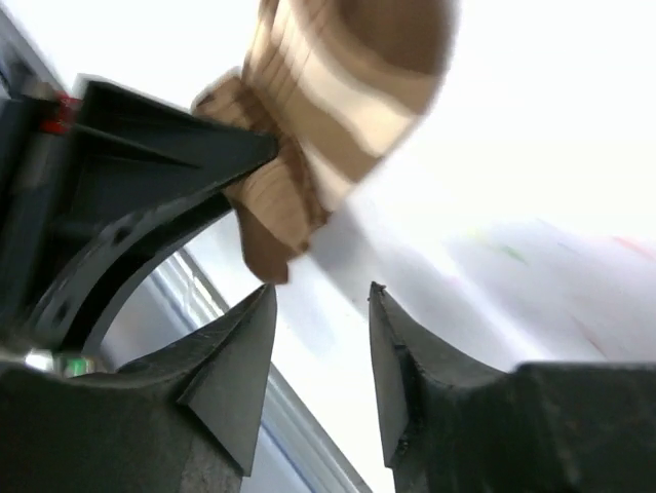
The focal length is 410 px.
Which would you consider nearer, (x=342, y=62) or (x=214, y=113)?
(x=342, y=62)

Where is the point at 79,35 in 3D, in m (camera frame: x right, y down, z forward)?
(-0.194, -0.165, 0.315)

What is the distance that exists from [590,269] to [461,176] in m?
0.057

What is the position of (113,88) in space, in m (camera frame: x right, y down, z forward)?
(-0.087, -0.064, 0.164)

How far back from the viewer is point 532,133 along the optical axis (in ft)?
0.444

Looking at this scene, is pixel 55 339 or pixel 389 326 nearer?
pixel 389 326

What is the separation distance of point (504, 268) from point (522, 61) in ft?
0.253

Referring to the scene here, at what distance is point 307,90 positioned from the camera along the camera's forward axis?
175 millimetres

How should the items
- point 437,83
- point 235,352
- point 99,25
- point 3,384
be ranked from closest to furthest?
point 3,384
point 235,352
point 437,83
point 99,25

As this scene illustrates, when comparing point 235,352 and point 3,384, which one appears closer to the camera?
point 3,384

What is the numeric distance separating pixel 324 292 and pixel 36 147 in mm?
155

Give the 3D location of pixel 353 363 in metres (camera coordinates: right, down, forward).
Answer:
(0.016, 0.073, 0.252)

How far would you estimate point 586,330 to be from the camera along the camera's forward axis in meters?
0.149

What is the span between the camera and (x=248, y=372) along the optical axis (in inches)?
4.21

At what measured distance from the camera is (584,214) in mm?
134

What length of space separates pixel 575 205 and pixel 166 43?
0.242 metres

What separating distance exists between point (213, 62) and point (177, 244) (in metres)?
0.107

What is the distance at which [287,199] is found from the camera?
0.577 feet

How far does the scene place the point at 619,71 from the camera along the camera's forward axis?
0.114 metres

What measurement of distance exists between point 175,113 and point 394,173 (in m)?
0.099

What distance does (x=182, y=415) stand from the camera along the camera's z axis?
0.208 ft

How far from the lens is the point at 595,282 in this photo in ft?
0.461

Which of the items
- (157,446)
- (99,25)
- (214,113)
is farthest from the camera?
(99,25)
